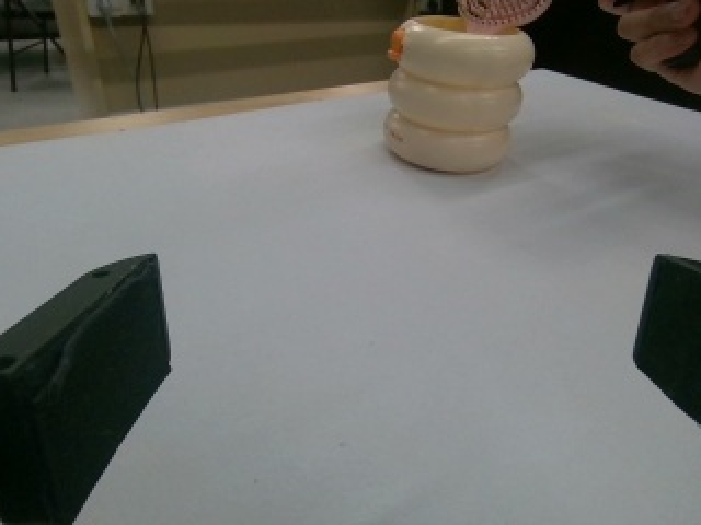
Q: how far away is pixel column 200, row 267 from pixel column 662, row 438
Give it in millimeters.
A: 223
Q: how far away is pixel column 498, row 204 from pixel column 550, row 248
Give it in millimeters.
A: 57
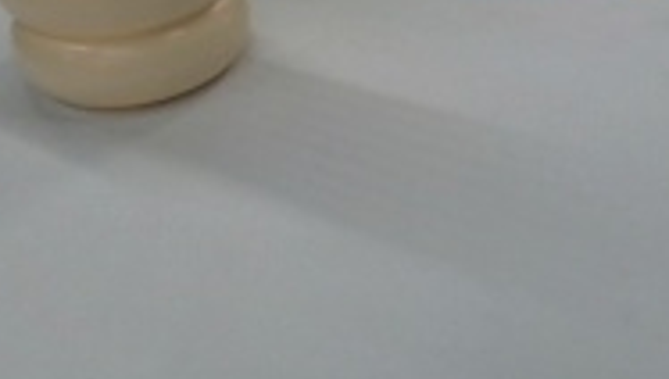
Q: how far away is pixel column 33, row 362 from pixel column 66, row 194
Give it in millimeters.
A: 75
Q: how far away is pixel column 137, row 219 from pixel column 241, row 377
Give it in millimeters.
A: 78
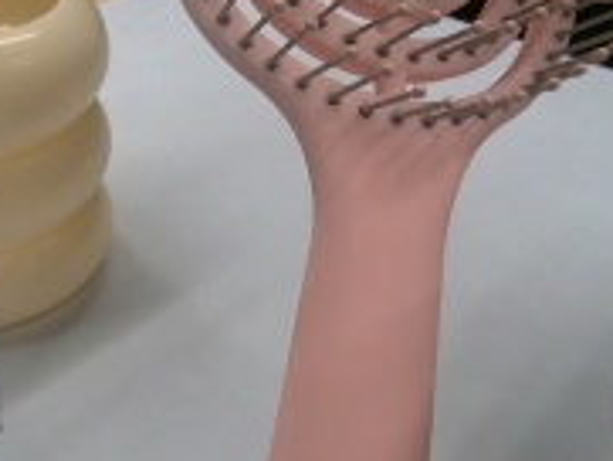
Q: how far away is pixel column 401, row 415 from pixel column 181, row 438
Give it in millimeters.
A: 123
Q: how far away is pixel column 242, row 391 from pixel column 536, row 177
Give it in millimeters.
A: 206
